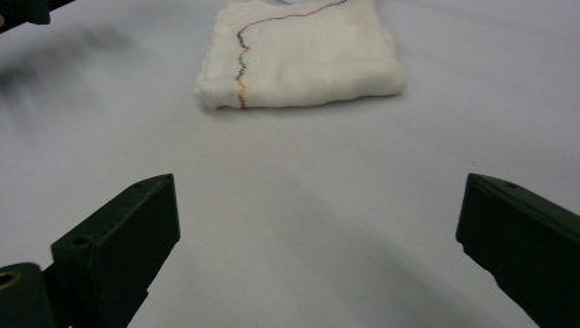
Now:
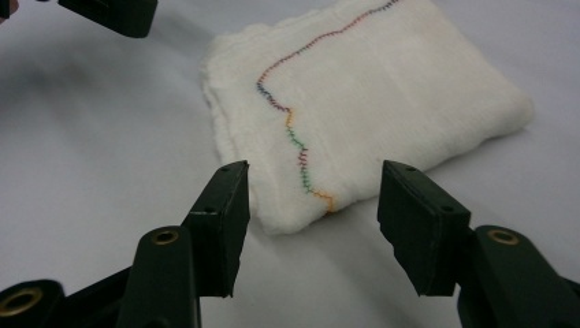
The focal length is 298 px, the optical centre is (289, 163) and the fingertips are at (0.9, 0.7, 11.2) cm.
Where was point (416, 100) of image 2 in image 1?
[325, 57]
